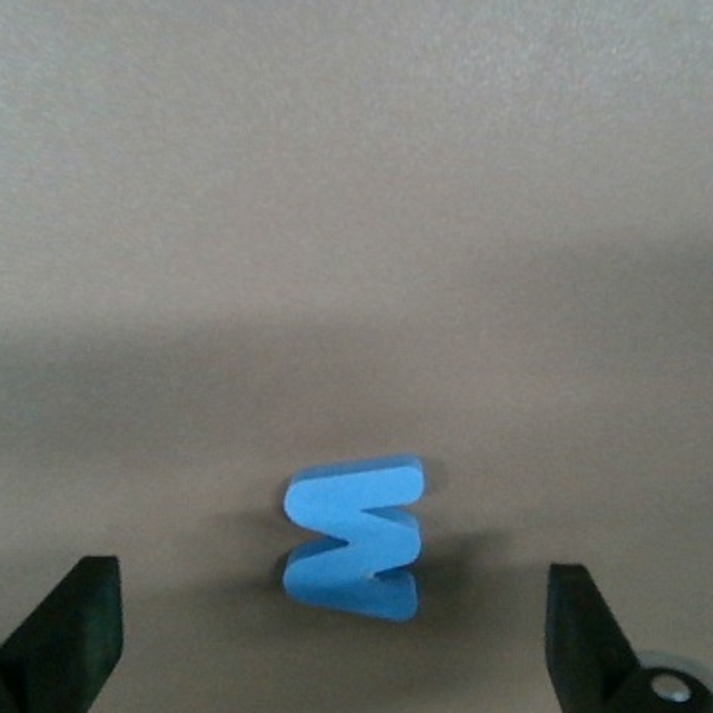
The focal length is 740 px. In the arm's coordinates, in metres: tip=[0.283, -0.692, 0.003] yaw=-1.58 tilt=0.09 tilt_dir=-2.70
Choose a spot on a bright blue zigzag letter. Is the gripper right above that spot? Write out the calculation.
Bright blue zigzag letter: at (355, 540)
Where the gripper would land: (335, 585)
Offset right in the image ≈ 0.005 m
Offset up in the image ≈ 0.011 m
Image right, in the arm's axes = (cos(yaw), sin(yaw)) = (cos(-1.58), sin(-1.58)) = (-0.009, -1.000)
Image up, in the arm's axes = (-sin(yaw), cos(yaw)) = (1.000, -0.009)
Move = offset right × image right + offset up × image up = 0.005 × (-0.009, -1.000) + 0.011 × (1.000, -0.009) = (0.011, -0.005) m
New position = tip + move = (0.283, -0.692) + (0.011, -0.005) = (0.294, -0.697) m
Length of the move = √(0.011² + (-0.005)²) = 0.012 m
Lined up (within 0.02 m)? 0.012 < 0.02, so yes
